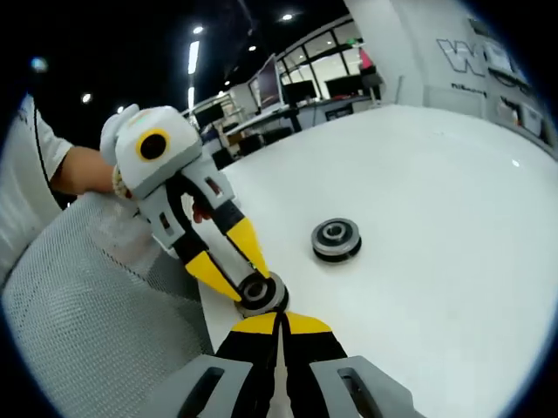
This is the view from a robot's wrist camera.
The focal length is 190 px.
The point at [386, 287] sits 11.3 cm from the camera.
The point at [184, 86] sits 300.4 cm from the camera.
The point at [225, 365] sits 4.8 cm from the camera.
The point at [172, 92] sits 292.8 cm from the camera.
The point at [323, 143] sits 43.4 cm from the camera.
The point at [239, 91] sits 427.8 cm from the camera.
